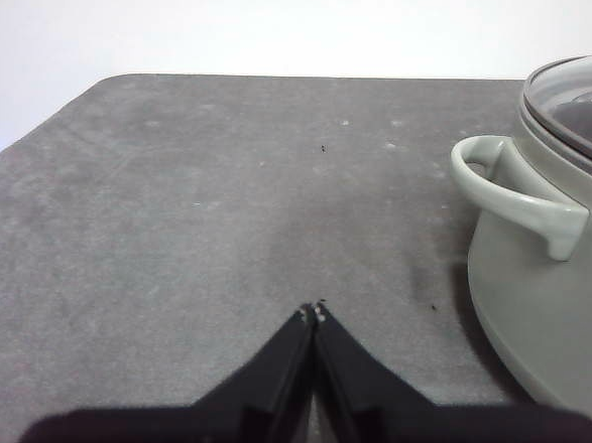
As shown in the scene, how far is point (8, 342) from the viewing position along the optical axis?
0.28 meters

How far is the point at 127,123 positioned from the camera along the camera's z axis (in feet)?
1.87

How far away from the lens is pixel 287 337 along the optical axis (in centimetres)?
10.6

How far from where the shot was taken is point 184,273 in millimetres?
329

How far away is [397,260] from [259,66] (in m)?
0.50

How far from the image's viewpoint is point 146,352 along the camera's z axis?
0.27 m

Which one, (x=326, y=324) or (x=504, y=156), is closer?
(x=326, y=324)

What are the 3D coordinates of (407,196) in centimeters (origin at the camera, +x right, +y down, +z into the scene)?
(10.3, -2.3, 42.0)

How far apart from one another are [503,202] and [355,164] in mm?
300

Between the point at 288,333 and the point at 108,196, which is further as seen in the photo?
the point at 108,196

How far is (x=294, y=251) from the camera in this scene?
351 millimetres

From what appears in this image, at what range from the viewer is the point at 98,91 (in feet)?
2.24

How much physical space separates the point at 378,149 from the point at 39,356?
37.2 cm

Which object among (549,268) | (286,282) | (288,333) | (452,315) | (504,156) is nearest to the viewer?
(288,333)

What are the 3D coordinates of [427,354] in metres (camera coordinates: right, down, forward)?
(0.077, 0.078, 0.266)

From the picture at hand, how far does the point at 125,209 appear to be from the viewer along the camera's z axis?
40.1cm

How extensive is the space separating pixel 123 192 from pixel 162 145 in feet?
0.35

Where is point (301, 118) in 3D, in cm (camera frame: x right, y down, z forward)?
(0.7, -13.2, 58.7)

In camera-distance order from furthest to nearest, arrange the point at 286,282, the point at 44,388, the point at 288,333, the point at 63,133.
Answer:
the point at 63,133, the point at 286,282, the point at 44,388, the point at 288,333

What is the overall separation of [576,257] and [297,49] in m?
0.62

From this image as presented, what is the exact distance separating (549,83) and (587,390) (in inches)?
6.58

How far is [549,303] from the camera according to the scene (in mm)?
195

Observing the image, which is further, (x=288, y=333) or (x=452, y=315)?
(x=452, y=315)
